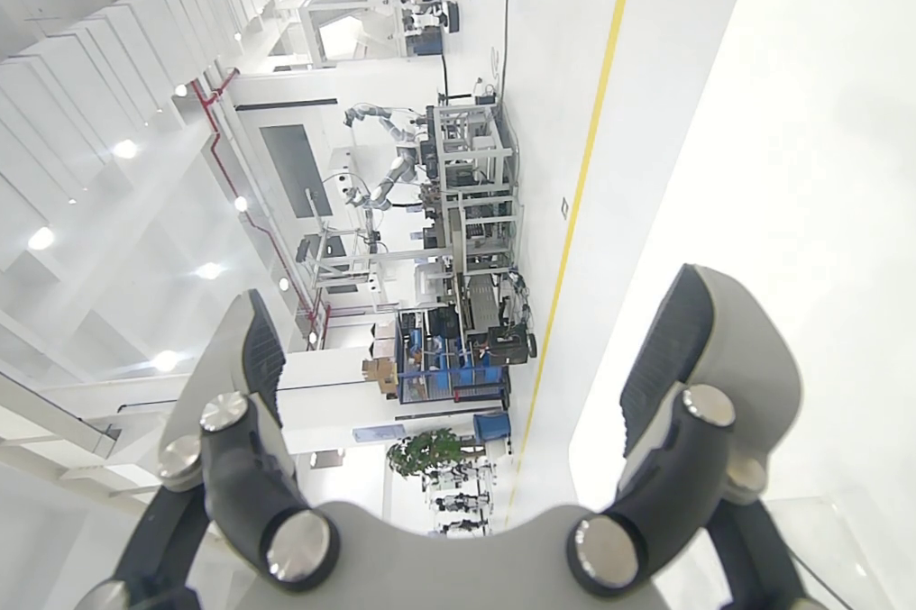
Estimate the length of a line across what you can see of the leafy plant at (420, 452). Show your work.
Actual size ≈ 105.2 cm
Endpoints: (389, 464), (459, 439)
Size in the image = √((459 − 389)² + (464 − 439)²) = 74 px
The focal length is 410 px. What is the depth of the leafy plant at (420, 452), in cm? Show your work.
Depth = focal length × actual size / size in the image = 410 × 105.2 / 74 = 582.9 cm
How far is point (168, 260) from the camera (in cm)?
515.1
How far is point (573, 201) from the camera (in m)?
2.651
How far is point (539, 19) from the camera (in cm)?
296.5
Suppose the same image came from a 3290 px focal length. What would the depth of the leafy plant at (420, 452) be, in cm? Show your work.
Depth = focal length × actual size / size in the image = 3290 × 105.2 / 74 = 4677.1 cm
